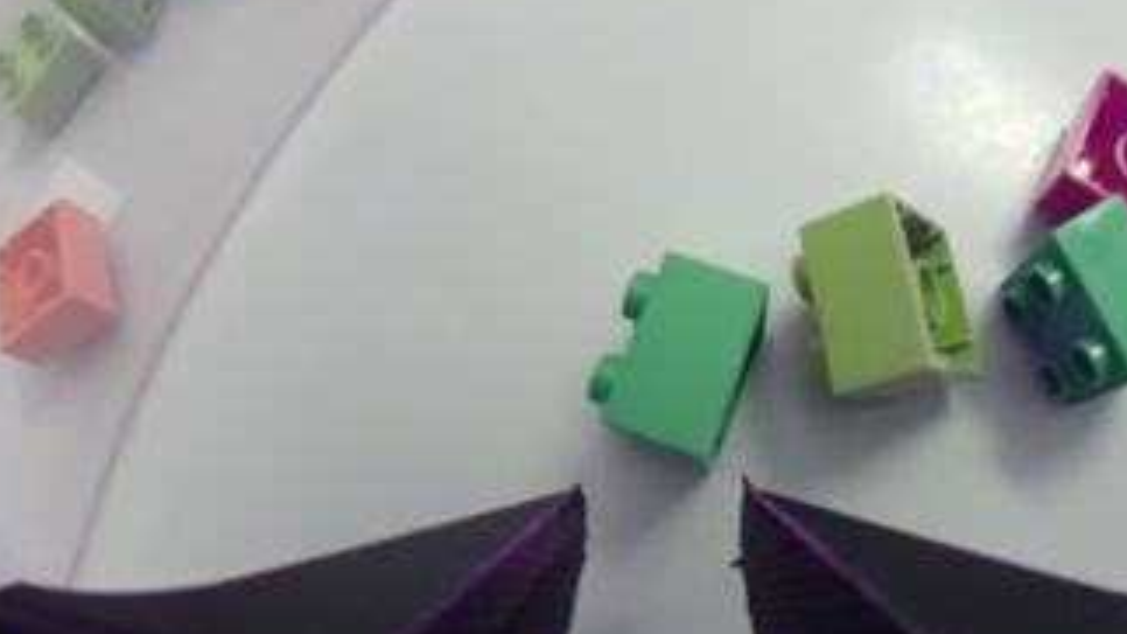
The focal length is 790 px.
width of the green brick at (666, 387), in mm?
20 mm.
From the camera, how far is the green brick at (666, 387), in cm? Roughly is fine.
13 cm.
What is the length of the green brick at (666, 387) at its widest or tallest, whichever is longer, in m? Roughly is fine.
0.03 m.
